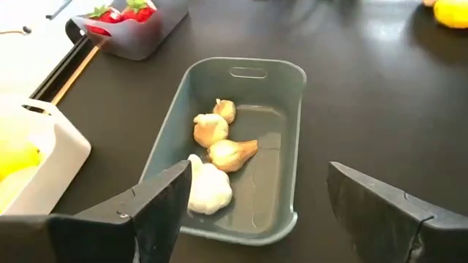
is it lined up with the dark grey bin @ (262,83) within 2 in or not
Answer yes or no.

Yes.

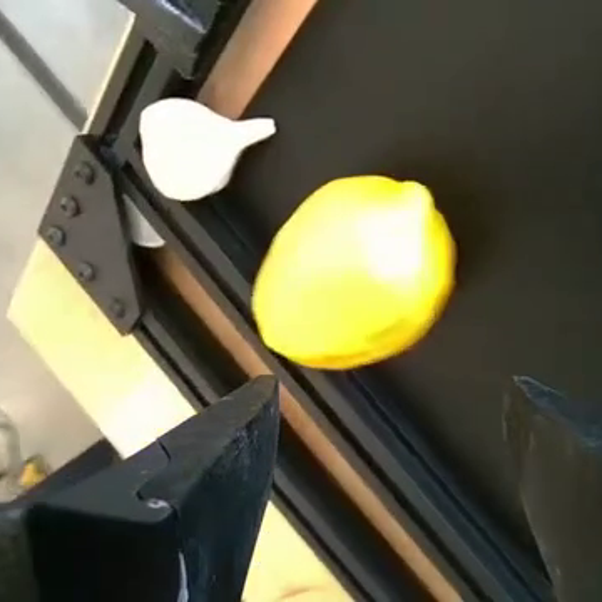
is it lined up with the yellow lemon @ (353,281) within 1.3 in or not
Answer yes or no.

Yes.

